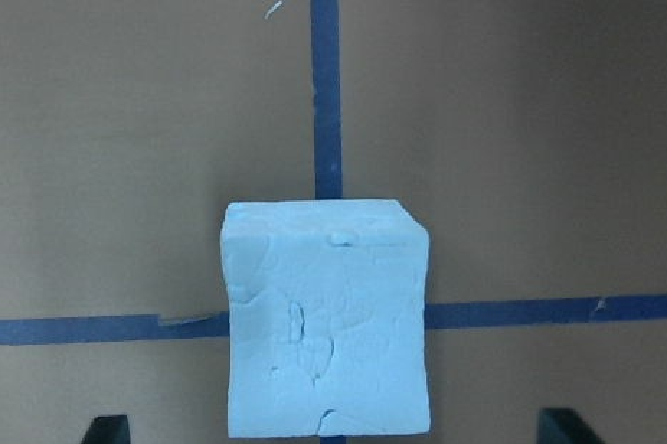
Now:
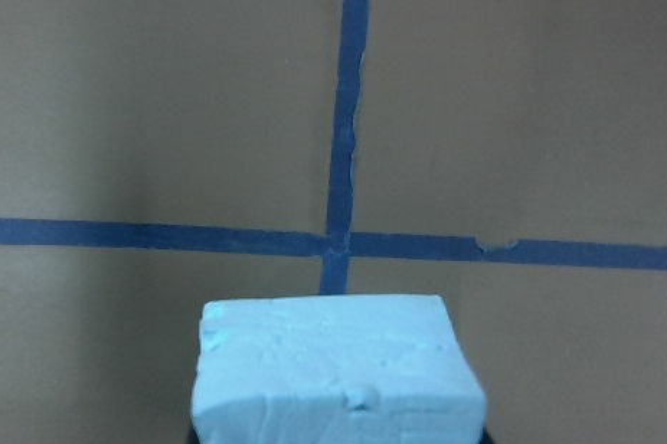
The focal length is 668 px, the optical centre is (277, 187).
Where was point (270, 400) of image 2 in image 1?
moved
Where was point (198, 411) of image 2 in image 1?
moved
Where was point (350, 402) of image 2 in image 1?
moved
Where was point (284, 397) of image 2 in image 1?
moved
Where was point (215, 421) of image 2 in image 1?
moved
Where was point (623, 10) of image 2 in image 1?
out of view
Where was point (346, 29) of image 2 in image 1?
out of view
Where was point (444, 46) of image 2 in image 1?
out of view
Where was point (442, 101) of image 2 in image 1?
out of view
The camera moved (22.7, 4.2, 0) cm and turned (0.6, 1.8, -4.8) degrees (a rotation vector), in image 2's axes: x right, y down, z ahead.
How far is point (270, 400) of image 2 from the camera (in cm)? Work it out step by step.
Same point in image 1: it moved, so can't triangulate
Depth by eye ≈ 12.9 cm
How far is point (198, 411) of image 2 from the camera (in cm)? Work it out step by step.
Same point in image 1: it moved, so can't triangulate
Depth by eye ≈ 12.8 cm
